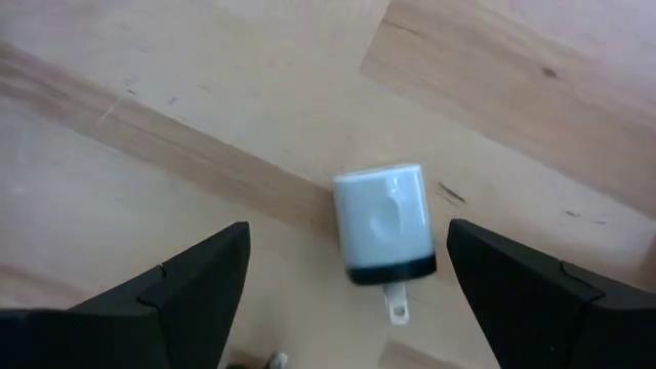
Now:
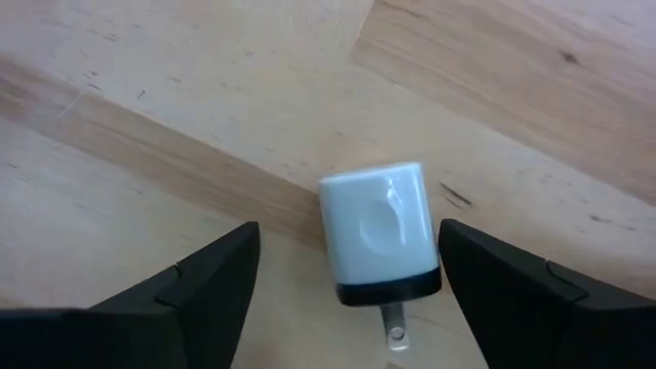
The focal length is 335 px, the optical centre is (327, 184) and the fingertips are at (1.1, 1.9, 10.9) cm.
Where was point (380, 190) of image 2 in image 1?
[387, 188]
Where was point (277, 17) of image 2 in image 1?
[295, 32]
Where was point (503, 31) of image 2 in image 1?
[491, 47]
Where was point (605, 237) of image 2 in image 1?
[581, 230]
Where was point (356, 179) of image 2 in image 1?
[366, 179]
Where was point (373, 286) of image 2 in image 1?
[377, 268]
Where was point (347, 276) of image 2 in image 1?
[356, 260]
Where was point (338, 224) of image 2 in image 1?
[351, 216]
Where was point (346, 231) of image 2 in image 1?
[356, 222]
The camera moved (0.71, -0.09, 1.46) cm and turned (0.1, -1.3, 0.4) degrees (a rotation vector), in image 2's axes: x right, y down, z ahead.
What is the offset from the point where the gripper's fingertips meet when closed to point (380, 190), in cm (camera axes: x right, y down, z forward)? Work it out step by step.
Match in image 1: (387, 188)
Lens distortion: small
Without the rotation = (387, 188) rotated by (-0.1, 1.3, -0.4) degrees = (395, 188)
Parallax in x = 395 - 380 = 15 px
Pixels from centre = 395 - 327 = 68 px
Depth = (focal length * move right - pixels from centre * move ahead) / parallax = (335 * 0.71 - 68 * 1.46) / 15 = (237.85 - 99.28) / 15 = 138.57 / 15 = 9.2 cm
Right of the camera = (x - centre x) * depth / focal length = (380 - 327) * 9.2 / 335 = 1.5 cm
Down from the camera = (y - centre y) * depth / focal length = (190 - 184) * 9.2 / 335 = 0.2 cm
From the fingertips = (right, down, depth) - fingertips = (1.5, 0.2, 9.2) - (1.1, 1.9, 10.9) = (0.4, -1.7, -1.7) cm
Is that point where the fingertips would close? no
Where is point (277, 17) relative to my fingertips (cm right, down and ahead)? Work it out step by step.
Match in image 1: (295, 32)
Lens distortion: small
Without the rotation = (295, 32) rotated by (-0.1, 1.3, -0.4) degrees = (302, 33)
Parallax in x = 302 - 277 = 25 px
Pixels from centre = 302 - 327 = -25 px
Depth = (focal length * move right - pixels from centre * move ahead) / parallax = (335 * 0.71 - (-25) * 1.46) / 25 = (237.85 - (-36.5)) / 25 = 274.35 / 25 = 11.0 cm
Right of the camera = (x - centre x) * depth / focal length = (277 - 327) * 11.0 / 335 = -1.6 cm
Down from the camera = (y - centre y) * depth / focal length = (17 - 184) * 11.0 / 335 = -5.5 cm
From the fingertips = (right, down, depth) - fingertips = (-1.6, -5.5, 11.0) - (1.1, 1.9, 10.9) = (-2.7, -7.4, 0.1) cm
Is that point where the fingertips would close? no
